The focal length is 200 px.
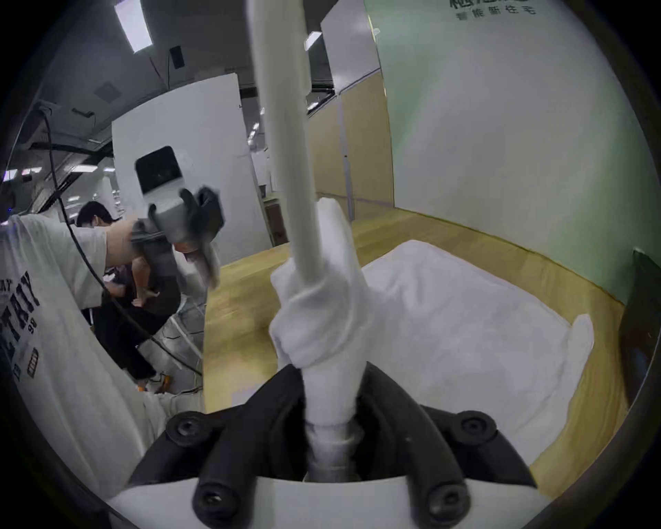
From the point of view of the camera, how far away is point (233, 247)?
1.644 meters

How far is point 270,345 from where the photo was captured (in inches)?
10.83

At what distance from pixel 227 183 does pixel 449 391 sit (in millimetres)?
1744

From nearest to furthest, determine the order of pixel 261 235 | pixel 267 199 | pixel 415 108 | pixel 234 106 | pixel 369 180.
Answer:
pixel 415 108 → pixel 369 180 → pixel 234 106 → pixel 261 235 → pixel 267 199

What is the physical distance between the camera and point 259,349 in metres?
0.271

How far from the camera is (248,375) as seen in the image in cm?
22.8

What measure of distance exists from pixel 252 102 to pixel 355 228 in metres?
6.725

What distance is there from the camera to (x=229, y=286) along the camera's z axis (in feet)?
1.504

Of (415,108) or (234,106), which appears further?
(234,106)

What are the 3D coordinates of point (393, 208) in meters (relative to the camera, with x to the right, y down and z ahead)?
(0.285, -0.254, 0.831)

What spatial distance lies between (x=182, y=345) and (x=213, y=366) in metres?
1.542

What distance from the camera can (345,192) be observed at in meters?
1.200

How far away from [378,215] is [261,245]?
1.306 metres

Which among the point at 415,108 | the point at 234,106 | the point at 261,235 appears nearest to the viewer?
the point at 415,108

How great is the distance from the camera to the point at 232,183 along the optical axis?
1.382 metres

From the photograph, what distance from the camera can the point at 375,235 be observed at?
593 mm

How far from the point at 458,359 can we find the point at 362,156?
995 millimetres

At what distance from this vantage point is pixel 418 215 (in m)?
0.707

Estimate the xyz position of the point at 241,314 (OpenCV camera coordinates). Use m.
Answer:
(-0.174, 0.097, 0.351)

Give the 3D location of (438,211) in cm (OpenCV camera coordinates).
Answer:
(39.6, -19.7, 63.4)

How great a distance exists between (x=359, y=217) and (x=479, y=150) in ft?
2.579

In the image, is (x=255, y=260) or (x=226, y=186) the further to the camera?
(x=226, y=186)
